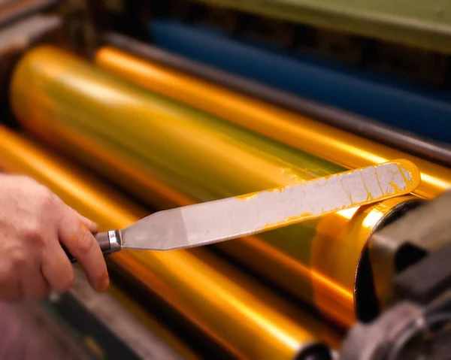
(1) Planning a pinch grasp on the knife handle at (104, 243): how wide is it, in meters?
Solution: 0.018 meters
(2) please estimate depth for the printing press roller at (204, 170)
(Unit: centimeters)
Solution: 66.5 centimeters
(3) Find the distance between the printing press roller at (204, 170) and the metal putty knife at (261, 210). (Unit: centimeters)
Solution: 11.5 centimeters
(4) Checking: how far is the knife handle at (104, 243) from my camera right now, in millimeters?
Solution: 585 millimeters
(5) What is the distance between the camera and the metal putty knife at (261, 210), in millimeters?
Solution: 565 millimeters
